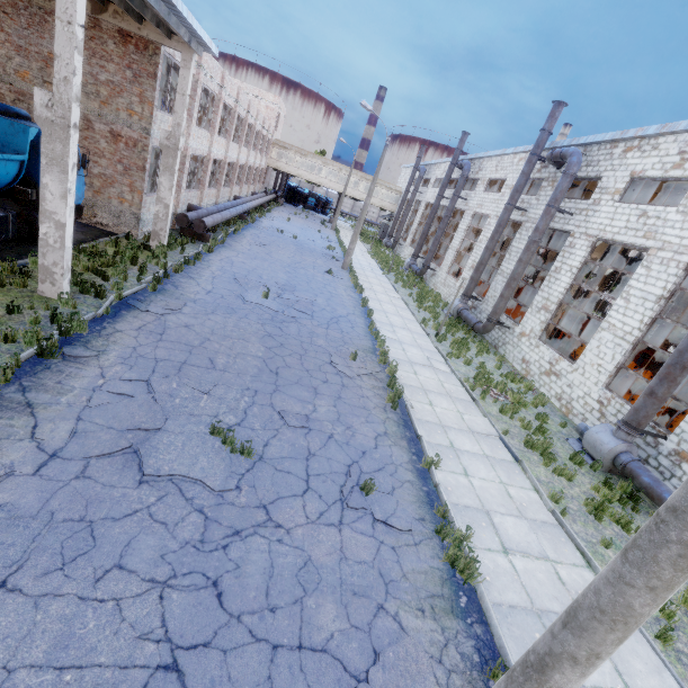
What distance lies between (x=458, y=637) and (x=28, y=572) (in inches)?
223

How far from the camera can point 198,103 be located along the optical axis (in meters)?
18.4

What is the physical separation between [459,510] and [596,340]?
35.2ft

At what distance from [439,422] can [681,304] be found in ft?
99.0

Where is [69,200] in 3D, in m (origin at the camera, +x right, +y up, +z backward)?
(-6.74, 3.52, -8.87)

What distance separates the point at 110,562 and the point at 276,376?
226 inches

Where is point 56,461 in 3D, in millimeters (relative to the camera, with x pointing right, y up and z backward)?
(-4438, -1805, -5660)

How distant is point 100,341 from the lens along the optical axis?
8661 mm

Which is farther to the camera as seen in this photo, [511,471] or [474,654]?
[511,471]

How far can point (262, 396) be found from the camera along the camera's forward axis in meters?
8.92

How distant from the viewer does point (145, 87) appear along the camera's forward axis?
14188mm

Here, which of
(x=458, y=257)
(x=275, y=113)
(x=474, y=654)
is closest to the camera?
(x=474, y=654)

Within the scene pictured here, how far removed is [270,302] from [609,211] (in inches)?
591

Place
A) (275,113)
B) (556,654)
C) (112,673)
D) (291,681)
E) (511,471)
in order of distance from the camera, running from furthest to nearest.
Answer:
(275,113), (511,471), (291,681), (112,673), (556,654)

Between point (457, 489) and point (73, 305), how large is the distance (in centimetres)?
1072

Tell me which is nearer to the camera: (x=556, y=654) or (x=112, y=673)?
(x=556, y=654)

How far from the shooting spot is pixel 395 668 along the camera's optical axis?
4.63 m

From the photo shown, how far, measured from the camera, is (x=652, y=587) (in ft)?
9.79

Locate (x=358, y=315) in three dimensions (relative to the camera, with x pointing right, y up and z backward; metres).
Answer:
(0.72, 1.38, -17.39)

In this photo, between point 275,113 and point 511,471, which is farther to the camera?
point 275,113

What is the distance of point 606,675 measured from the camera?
18.1 feet

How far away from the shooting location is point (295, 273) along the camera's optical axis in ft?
67.7

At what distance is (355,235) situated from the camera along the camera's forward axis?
2514 cm
